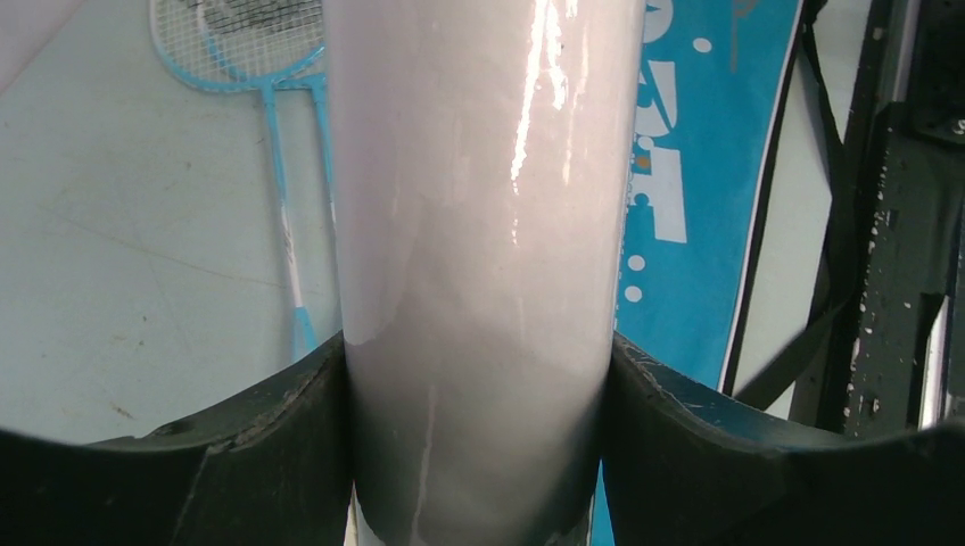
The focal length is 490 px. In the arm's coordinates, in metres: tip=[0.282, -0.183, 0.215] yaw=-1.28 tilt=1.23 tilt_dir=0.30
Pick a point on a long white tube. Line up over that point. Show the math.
Long white tube: pixel (484, 88)
Spot straight below the gripper: (479, 332)
Gap right in the image ≈ 0.004 m
Gap up in the image ≈ 0.020 m
Image right, in the arm's axes = (cos(yaw), sin(yaw)) = (cos(-1.28), sin(-1.28)) = (0.287, -0.958)
Image up, in the arm's axes = (-sin(yaw), cos(yaw)) = (0.958, 0.287)
Move = gap right · image right + gap up · image up = 0.004 · (0.287, -0.958) + 0.020 · (0.958, 0.287) = (0.020, 0.002) m
Target = tip + move = (0.282, -0.183) + (0.020, 0.002) = (0.302, -0.181) m
Distance to move = √(0.020² + 0.002²) = 0.02010 m
Already lined up (within 0.02 m)? 0.02010 ≥ 0.02, so no
